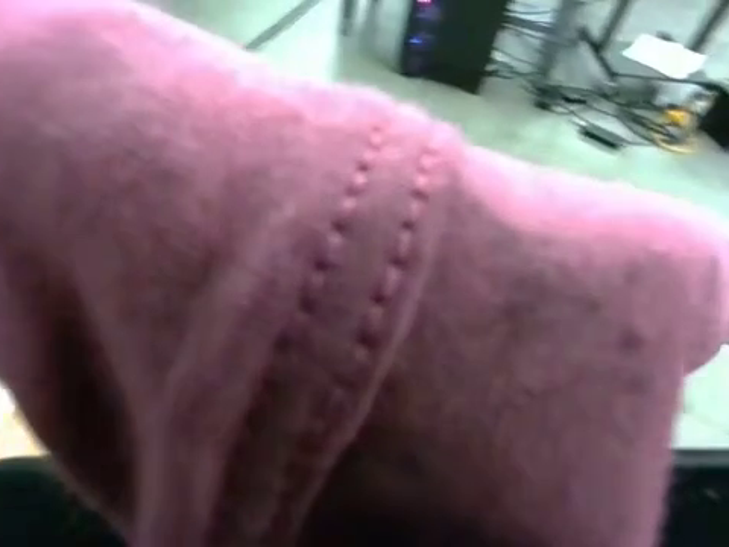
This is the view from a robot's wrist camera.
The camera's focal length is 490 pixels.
| viewer distance to pixel (281, 61) | 2.73 m. |
| Distance (pixel (278, 34), pixel (281, 61)) | 0.32 m. |
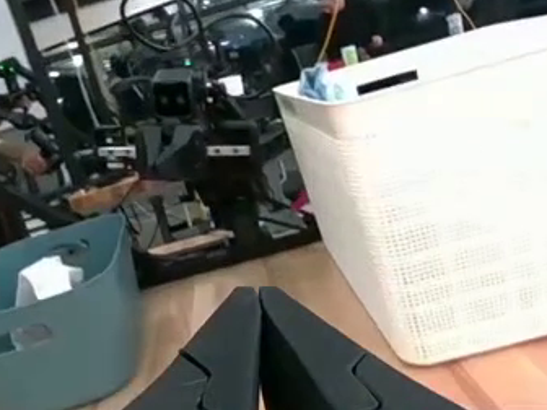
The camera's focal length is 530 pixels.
| viewer distance to pixel (481, 407) | 0.37 m. |
| Distance (pixel (508, 218), pixel (23, 394)) | 0.43 m. |
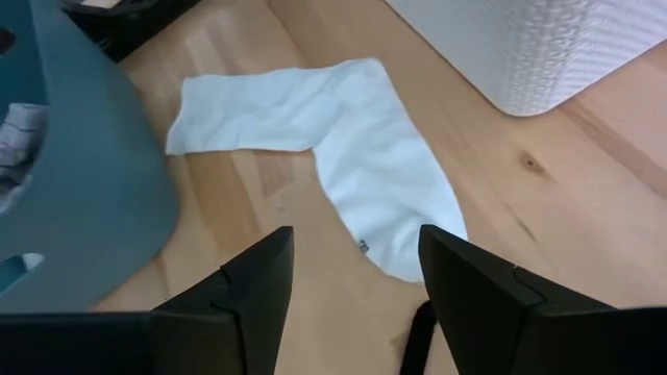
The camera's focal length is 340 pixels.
| viewer distance to pixel (394, 193) | 0.22 m. |
| Distance (pixel (278, 108), pixel (104, 224)) | 0.15 m. |
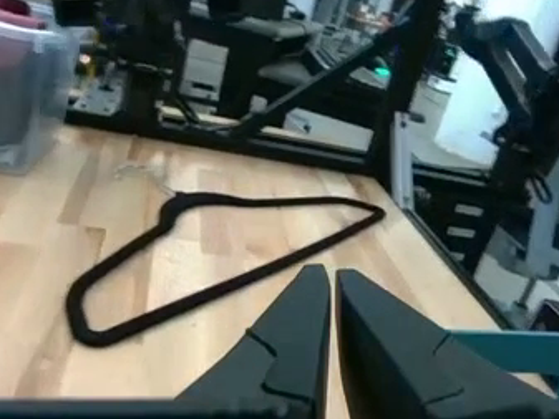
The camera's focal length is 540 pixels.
| viewer distance to pixel (392, 128) | 0.84 m. |
| Distance (pixel (161, 139), pixel (392, 128)) | 0.35 m. |
